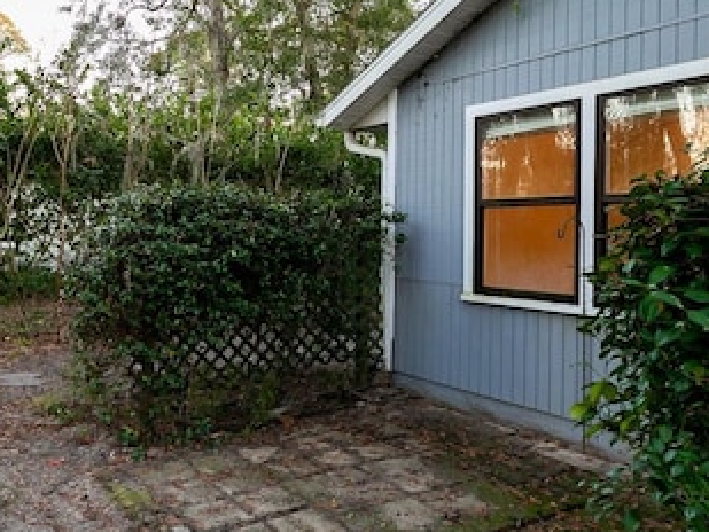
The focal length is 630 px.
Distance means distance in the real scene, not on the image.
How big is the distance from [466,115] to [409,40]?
756mm

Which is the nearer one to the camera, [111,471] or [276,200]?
[111,471]

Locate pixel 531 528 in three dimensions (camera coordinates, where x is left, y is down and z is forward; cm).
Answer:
(-77, 121, 328)

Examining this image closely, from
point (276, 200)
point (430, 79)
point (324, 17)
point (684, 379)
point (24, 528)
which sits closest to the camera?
point (684, 379)

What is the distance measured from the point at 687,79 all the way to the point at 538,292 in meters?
1.57

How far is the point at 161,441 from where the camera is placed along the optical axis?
3977 millimetres

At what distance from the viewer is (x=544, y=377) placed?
4.61 meters

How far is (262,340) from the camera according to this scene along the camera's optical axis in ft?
15.0

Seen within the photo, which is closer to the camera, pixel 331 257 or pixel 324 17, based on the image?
pixel 331 257

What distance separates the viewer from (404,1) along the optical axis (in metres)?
11.3

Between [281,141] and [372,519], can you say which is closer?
[372,519]

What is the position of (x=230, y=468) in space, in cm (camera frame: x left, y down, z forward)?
(75, 119, 373)

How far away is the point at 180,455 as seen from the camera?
12.7 feet

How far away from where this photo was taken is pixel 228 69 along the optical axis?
10.5m

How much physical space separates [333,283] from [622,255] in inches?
126

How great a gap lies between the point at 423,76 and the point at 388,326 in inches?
85.1

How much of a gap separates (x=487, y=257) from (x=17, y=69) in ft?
17.1

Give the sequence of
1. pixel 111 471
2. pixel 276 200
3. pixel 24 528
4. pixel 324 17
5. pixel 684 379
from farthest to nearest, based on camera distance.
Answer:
1. pixel 324 17
2. pixel 276 200
3. pixel 111 471
4. pixel 24 528
5. pixel 684 379

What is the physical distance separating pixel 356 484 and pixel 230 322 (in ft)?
4.26

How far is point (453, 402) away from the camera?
5.26m

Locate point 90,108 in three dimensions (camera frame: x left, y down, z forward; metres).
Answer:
(3.08, -1.83, 6.77)

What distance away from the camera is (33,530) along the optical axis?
2830 millimetres

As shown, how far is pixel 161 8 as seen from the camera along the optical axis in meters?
10.2
